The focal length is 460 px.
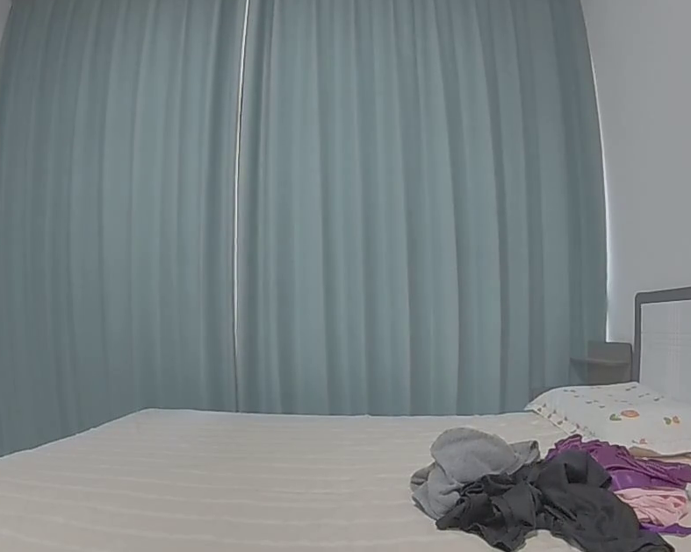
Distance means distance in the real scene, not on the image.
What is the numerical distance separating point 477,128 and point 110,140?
5.942 ft

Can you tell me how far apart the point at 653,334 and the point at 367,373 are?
117.6cm

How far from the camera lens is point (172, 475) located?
899mm

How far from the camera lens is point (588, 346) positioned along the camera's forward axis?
6.294ft

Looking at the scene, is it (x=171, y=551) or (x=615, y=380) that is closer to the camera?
(x=171, y=551)

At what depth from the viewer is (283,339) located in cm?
201.0

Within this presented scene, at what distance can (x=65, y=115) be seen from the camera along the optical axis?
225.1cm

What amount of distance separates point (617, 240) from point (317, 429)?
1.520 m

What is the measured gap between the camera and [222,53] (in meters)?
2.187

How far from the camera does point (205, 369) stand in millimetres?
2018

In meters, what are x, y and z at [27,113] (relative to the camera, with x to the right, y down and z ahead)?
(-1.811, -0.990, 2.283)

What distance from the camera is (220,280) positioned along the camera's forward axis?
2.059 meters

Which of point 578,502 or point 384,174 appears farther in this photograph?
point 384,174

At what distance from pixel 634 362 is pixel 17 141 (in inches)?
129.29

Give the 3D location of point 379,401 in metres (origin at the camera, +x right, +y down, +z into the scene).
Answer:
(0.150, 0.551, 1.947)

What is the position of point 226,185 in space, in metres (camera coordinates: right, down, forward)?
(-0.551, -0.429, 2.105)

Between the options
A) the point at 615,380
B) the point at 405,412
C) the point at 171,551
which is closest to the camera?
the point at 171,551

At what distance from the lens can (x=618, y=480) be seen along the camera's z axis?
2.163ft

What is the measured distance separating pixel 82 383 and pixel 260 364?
97.8cm

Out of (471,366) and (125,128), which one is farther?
(125,128)

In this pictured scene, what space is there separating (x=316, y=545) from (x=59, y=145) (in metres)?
2.497

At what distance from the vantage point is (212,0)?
2.236 meters

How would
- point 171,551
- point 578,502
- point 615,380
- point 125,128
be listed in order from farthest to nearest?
point 125,128
point 615,380
point 578,502
point 171,551
